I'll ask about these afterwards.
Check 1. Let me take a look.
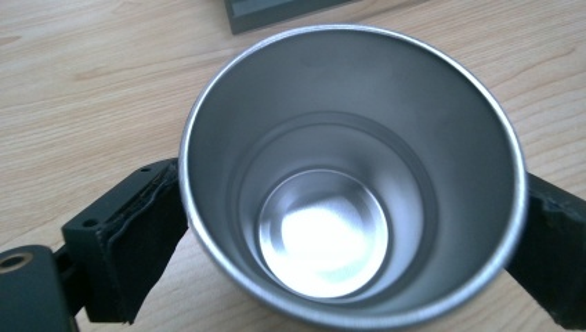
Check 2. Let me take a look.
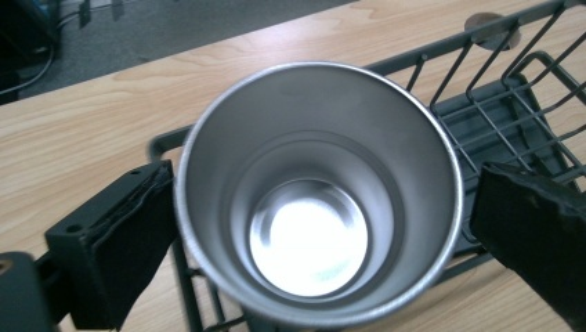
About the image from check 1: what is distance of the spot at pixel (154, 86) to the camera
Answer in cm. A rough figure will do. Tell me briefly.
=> 19 centimetres or so.
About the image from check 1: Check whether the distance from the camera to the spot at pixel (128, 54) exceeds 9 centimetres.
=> Yes
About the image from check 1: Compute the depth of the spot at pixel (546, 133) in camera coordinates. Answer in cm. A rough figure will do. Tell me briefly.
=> 17 centimetres.
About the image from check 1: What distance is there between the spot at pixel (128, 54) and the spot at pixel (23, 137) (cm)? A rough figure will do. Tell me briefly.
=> Just about 8 centimetres.
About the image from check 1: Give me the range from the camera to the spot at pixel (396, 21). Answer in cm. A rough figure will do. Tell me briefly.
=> Depth: 21 centimetres.
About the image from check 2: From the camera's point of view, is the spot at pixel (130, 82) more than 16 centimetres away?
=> Yes
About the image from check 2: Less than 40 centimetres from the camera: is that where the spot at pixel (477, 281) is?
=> Yes
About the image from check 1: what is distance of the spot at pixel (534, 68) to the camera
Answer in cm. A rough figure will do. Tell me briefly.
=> 19 centimetres.
